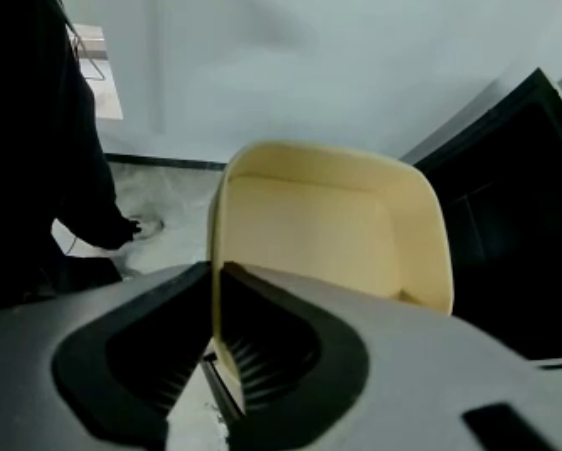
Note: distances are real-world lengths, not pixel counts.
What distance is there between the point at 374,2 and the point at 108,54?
26.91 inches

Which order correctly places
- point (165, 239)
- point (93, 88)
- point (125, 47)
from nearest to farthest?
point (125, 47), point (93, 88), point (165, 239)

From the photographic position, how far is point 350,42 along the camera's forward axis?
0.55 metres

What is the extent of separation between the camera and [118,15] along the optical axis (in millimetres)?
349

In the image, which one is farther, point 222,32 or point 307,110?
point 307,110

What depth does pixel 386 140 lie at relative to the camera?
1088 mm

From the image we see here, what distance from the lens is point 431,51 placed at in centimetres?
59.8

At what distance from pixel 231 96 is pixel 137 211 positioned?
679mm

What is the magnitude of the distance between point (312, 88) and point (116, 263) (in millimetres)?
1002

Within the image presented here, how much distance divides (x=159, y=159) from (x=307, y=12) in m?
0.91

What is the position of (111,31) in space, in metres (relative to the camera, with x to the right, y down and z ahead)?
(-0.383, -0.435, 0.382)

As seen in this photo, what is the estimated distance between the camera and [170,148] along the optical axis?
954mm

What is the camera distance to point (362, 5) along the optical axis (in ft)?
1.46

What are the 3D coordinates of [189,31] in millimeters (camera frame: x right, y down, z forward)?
(-196, -440, 439)

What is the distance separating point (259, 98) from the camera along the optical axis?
28.55 inches

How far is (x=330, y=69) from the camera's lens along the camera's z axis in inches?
25.21

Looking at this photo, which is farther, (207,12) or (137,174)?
(137,174)
